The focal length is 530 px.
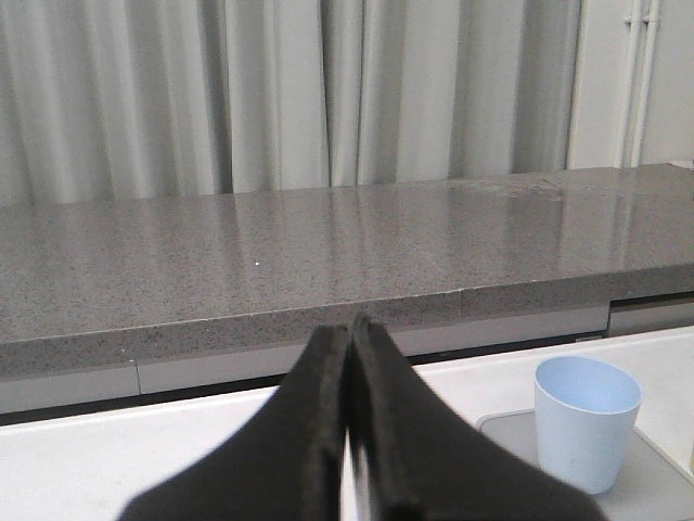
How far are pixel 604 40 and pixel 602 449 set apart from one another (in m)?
1.120

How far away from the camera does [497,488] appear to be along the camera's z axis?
6.1cm

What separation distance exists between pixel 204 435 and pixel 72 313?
20.8 centimetres

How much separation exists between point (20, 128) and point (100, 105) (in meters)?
0.161

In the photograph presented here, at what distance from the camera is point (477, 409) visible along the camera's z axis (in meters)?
0.564

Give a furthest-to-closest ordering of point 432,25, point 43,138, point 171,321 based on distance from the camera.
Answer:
1. point 432,25
2. point 43,138
3. point 171,321

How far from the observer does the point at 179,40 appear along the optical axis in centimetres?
105.6

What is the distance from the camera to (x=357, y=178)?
121.8 cm

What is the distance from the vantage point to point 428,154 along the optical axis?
4.090 ft

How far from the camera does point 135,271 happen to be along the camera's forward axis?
2.332 feet

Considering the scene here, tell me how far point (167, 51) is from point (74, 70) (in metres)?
0.179

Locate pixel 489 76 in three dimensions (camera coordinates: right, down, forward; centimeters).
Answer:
(32.6, -36.8, 123.1)

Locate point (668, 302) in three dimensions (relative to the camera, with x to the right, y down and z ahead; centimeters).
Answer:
(43.5, 8.9, 72.8)

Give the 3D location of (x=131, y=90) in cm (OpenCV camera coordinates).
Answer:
(-42.1, -28.4, 104.4)

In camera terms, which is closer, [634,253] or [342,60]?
[634,253]

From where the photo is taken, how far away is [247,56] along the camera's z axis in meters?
1.083

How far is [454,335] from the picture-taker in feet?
2.161

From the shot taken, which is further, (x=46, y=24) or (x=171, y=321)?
(x=46, y=24)

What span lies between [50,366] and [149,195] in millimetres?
623

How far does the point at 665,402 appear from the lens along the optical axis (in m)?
0.571

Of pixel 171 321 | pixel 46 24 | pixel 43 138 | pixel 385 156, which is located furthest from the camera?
pixel 385 156

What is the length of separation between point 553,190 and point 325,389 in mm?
1112

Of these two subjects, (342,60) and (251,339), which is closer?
(251,339)
